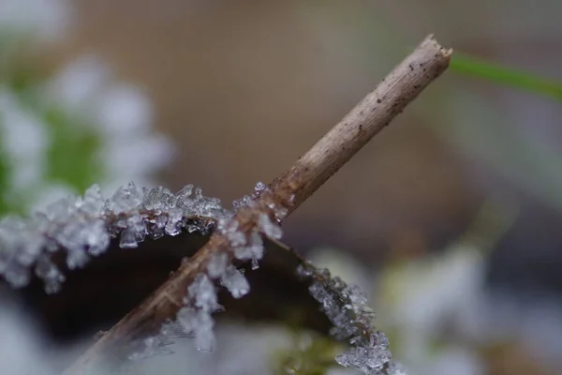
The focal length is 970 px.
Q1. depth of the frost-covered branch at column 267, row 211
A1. roughly 9.0 centimeters

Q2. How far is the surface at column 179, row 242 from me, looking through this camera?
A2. roughly 9.7 centimeters

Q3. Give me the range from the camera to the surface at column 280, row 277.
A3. roughly 10.3 centimeters

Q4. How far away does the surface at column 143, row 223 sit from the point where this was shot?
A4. roughly 9.2 centimeters

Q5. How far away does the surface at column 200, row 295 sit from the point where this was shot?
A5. roughly 8.7 centimeters

